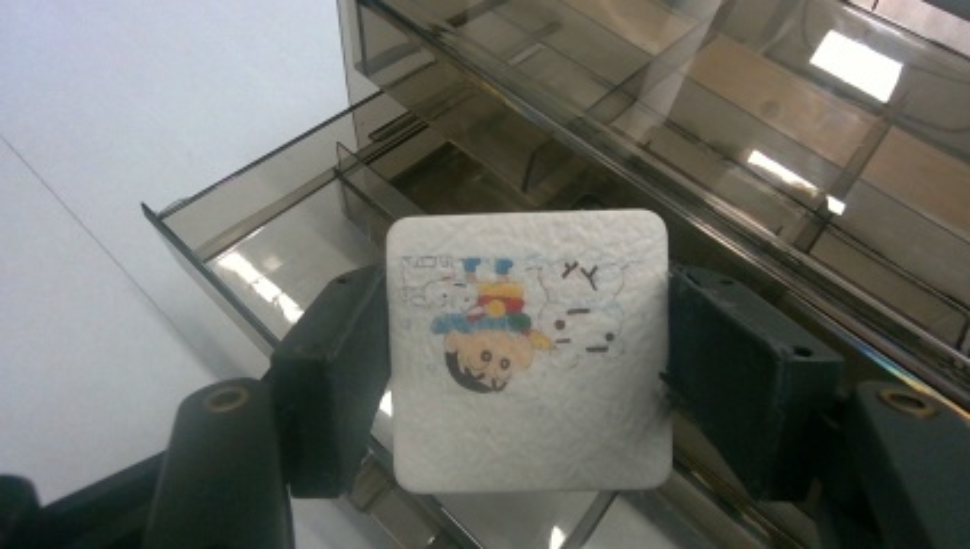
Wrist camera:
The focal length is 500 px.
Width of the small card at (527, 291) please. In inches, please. I'd estimate 1.9 inches.
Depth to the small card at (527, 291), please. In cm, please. Roughly 8.7 centimeters from the viewpoint.
